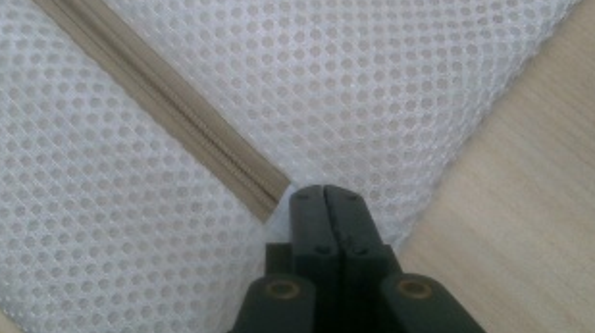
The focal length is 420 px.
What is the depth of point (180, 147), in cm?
9.6
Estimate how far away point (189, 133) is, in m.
0.098
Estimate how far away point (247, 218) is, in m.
0.093
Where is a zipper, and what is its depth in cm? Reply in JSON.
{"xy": [145, 79], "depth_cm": 10.0}
